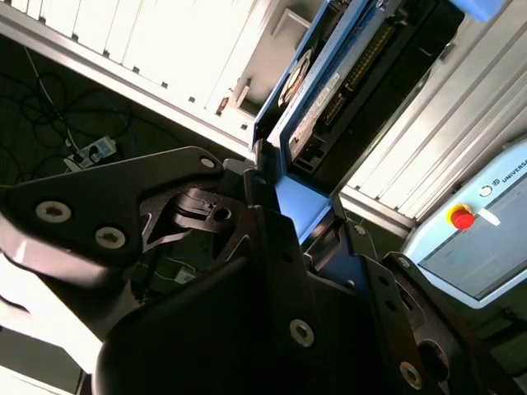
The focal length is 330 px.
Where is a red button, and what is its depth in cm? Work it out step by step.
Location: (462, 217)
Endpoints: (454, 211), (469, 226)
Apparent span = sqrt((469 - 454)^2 + (226 - 211)^2) = 21 px
Actual span ≈ 3.0 cm
Distance = focal length * actual span / apparent span = 330 * 3.0 / 21 = 47.1 cm
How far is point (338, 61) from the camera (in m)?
0.132
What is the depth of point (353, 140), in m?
0.126
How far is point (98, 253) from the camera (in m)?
0.064
